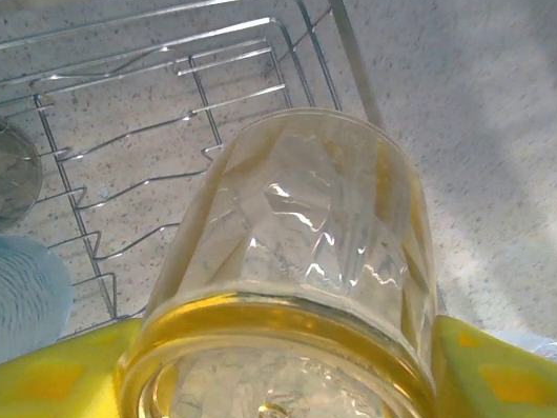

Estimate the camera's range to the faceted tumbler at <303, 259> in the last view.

That's 0.071 meters.

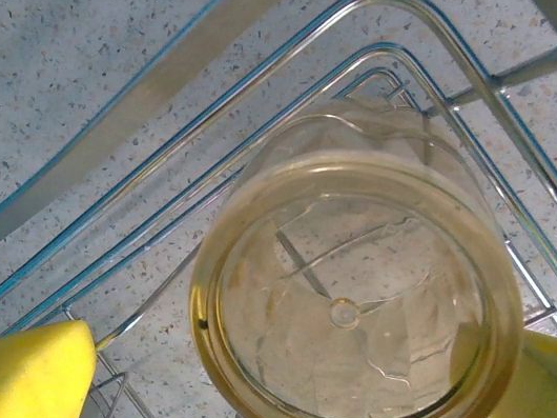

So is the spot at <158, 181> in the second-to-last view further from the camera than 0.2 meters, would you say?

Yes

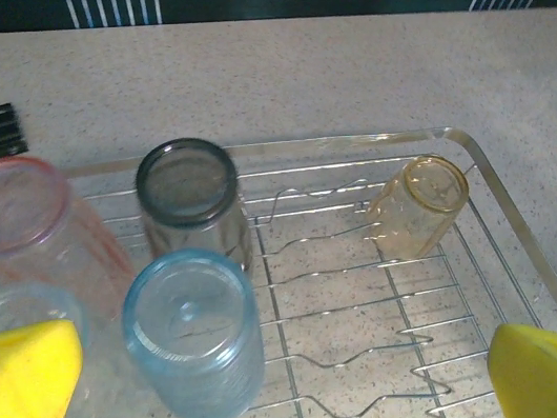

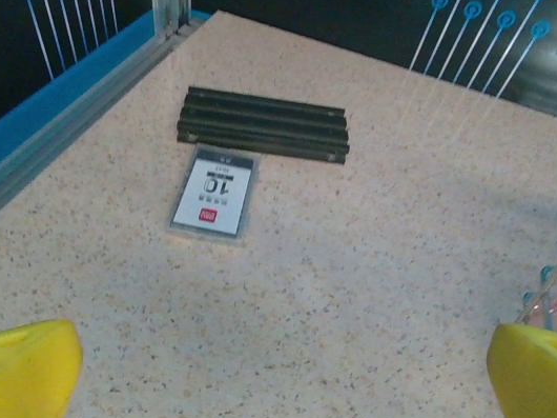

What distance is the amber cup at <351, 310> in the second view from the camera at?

The camera is 0.072 meters from the amber cup at <351, 310> in the second view.

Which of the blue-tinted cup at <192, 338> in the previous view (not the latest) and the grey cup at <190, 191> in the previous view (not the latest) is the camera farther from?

The farther one is the grey cup.

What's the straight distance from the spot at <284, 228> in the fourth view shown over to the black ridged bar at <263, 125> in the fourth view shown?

Approximately 0.102 meters.

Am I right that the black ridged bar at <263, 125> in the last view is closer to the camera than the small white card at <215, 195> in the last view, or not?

No

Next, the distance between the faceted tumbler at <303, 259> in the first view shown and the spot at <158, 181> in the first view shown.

Best guess: 0.264 meters.

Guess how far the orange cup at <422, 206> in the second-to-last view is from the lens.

About 0.322 meters from the camera.

